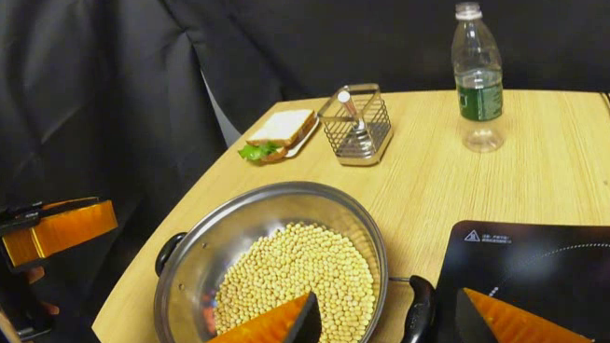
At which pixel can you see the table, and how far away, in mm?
(x=556, y=170), 290 millimetres
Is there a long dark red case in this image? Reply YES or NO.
NO
